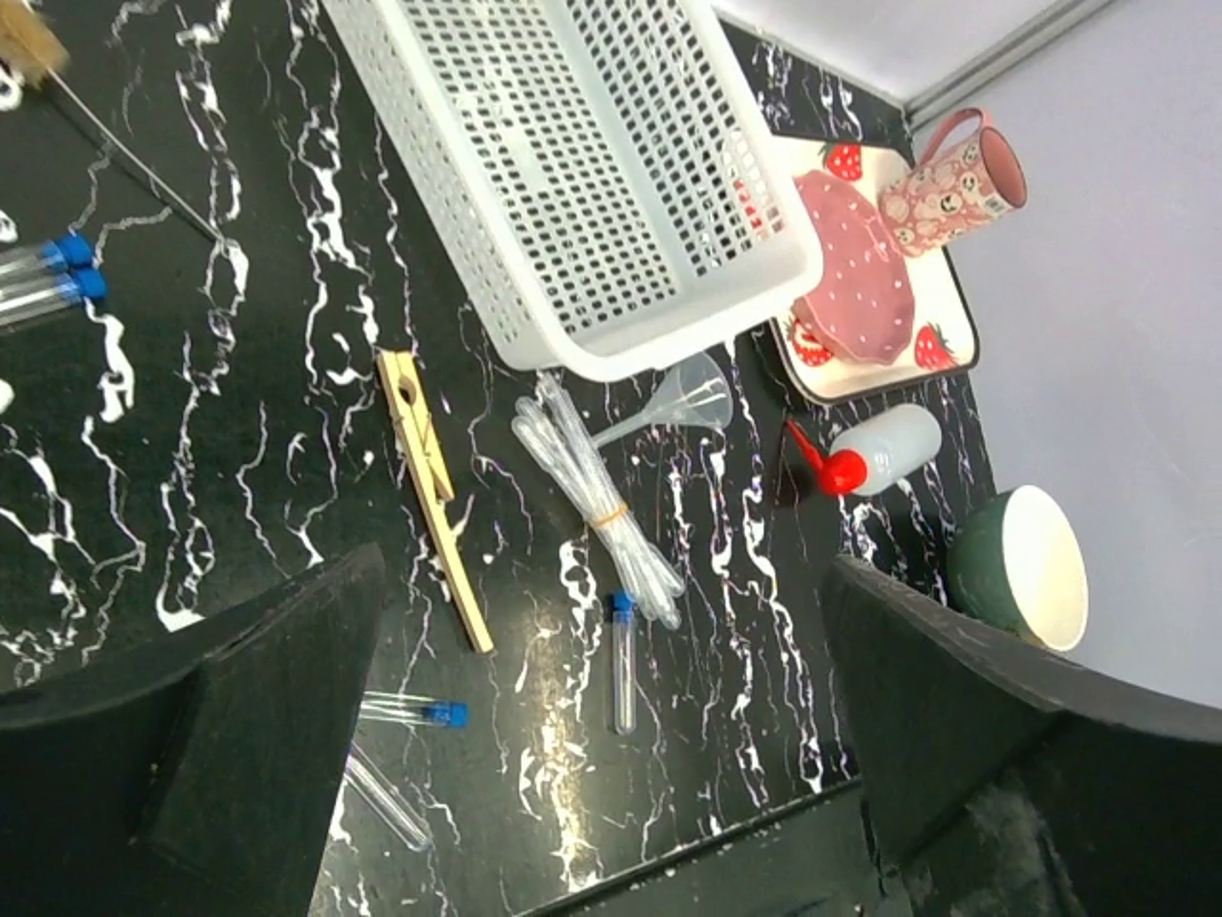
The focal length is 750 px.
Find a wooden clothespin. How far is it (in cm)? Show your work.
Position in the image: (401, 381)
Edge pixels: (391, 353), (484, 652)
Size in the image = √((484 − 391)² + (652 − 353)²) = 313 px
Actual size ≈ 17.7 cm
Distance from the camera = focal length × actual size / size in the image = 750 × 17.7 / 313 = 42.4 cm
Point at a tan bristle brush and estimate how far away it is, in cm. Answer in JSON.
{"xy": [31, 48], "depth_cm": 34.9}
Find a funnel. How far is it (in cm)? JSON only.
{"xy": [694, 392], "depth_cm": 51.8}
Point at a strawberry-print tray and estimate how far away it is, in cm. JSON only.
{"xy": [944, 348], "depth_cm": 81.2}
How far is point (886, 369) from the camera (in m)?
0.731
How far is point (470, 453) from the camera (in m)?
0.452
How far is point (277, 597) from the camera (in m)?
0.108
